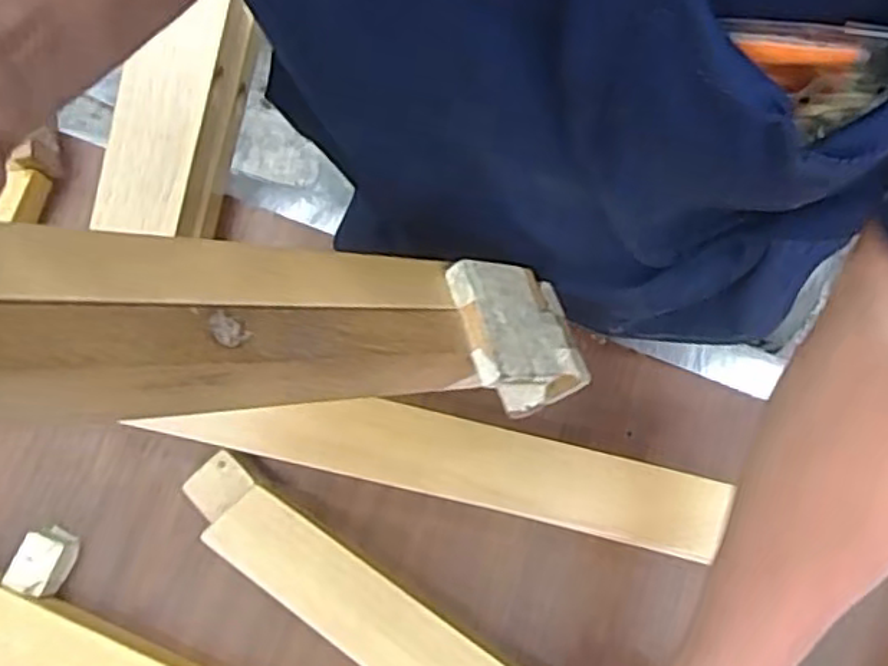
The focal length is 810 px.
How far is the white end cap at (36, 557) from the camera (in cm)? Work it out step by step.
Endpoints: (61, 527), (23, 595)
Real span ≈ 5.0 cm
Apparent span = sqrt((61 - 23)^2 + (595 - 527)^2) = 78 px
Depth = focal length * real span / apparent span = 810 * 5.0 / 78 = 51.9 cm
